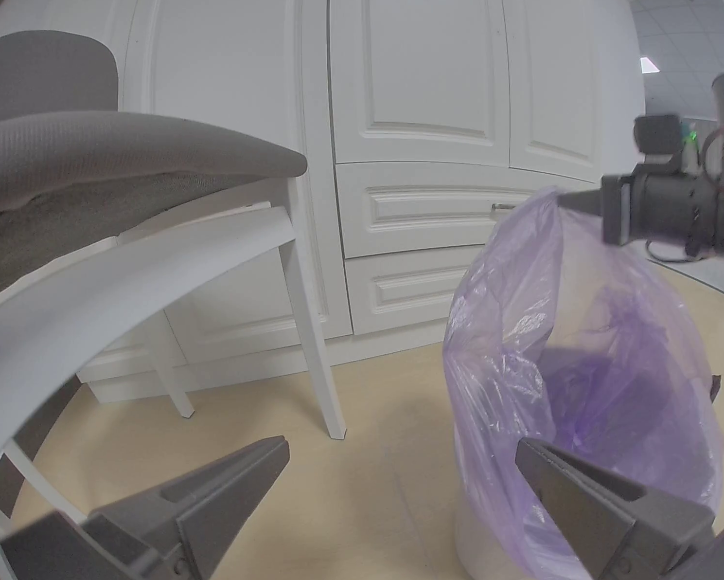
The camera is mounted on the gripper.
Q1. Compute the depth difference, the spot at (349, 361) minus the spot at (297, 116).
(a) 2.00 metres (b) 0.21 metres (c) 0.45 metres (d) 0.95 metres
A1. (b) 0.21 metres

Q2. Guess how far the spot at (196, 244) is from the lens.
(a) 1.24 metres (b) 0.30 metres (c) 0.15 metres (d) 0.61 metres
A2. (c) 0.15 metres

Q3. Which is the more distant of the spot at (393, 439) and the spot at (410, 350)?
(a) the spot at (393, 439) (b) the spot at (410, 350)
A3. (b) the spot at (410, 350)

